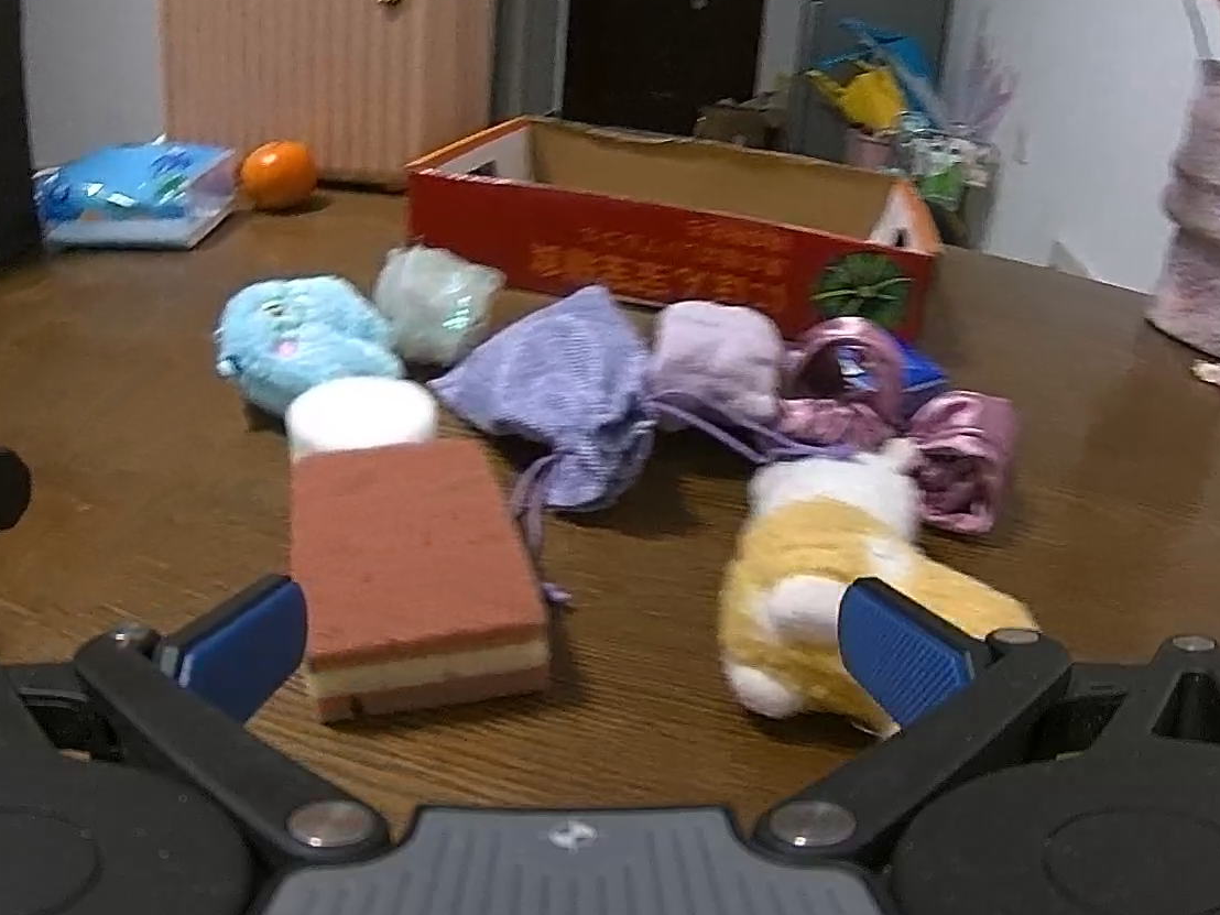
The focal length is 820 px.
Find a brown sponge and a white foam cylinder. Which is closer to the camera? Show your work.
Brown sponge: pixel (406, 565), depth: about 23.3 cm
White foam cylinder: pixel (360, 415), depth: about 30.5 cm
Depths: 23.3 < 30.5
Closer to the camera: brown sponge
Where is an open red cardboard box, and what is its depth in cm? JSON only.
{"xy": [674, 247], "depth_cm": 46.5}
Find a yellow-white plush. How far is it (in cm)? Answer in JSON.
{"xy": [828, 565], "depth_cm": 20.8}
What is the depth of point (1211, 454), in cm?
39.2
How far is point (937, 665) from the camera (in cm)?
9.8
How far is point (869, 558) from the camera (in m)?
0.212
